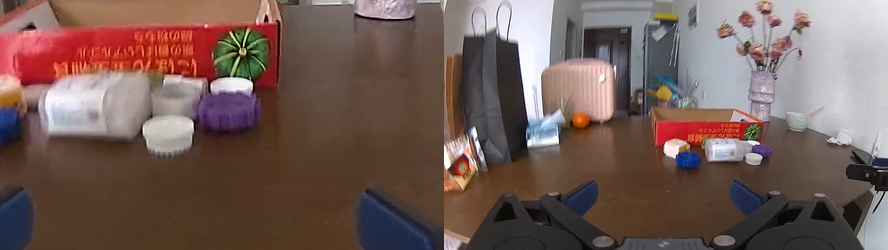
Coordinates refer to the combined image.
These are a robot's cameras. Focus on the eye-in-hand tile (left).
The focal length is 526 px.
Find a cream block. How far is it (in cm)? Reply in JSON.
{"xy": [0, 94], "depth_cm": 46.2}
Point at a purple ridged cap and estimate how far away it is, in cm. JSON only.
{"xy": [229, 111], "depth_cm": 42.2}
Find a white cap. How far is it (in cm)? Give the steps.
Location: (169, 135)
Edges: (142, 136), (193, 136)
Size in pixels = 193 - 142 = 51 px
Physical size ~ 3.9 cm
Depth = focal length * physical size / size in pixels = 526 * 3.9 / 51 = 40.2 cm
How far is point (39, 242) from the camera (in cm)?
29.0
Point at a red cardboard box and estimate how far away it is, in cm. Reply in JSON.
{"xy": [126, 53], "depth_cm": 51.8}
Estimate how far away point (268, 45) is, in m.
0.506
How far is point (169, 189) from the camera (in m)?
0.348
